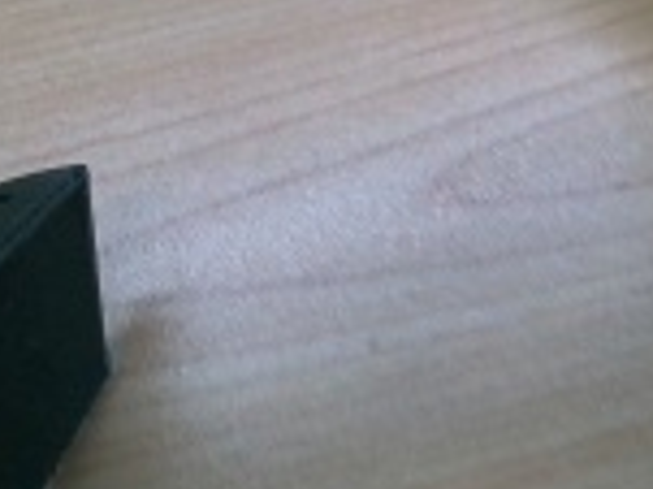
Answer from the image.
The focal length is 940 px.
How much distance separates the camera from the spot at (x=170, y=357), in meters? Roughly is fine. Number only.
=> 0.11
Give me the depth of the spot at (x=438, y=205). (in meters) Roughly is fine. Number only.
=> 0.12
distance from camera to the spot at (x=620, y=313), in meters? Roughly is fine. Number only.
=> 0.11
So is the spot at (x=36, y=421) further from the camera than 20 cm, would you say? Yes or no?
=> no
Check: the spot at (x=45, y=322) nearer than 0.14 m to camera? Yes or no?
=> yes
